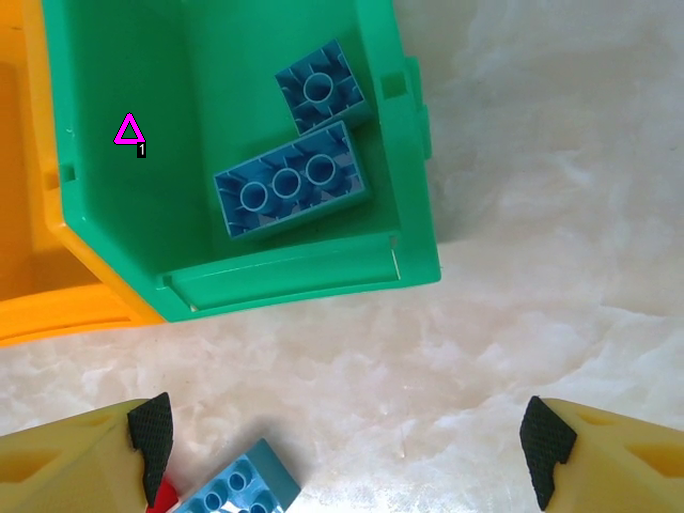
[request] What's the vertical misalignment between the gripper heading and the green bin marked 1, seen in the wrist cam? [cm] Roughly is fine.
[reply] up by 5 cm
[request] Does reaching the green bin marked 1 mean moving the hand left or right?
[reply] left
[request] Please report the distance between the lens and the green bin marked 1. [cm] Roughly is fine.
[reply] about 17 cm
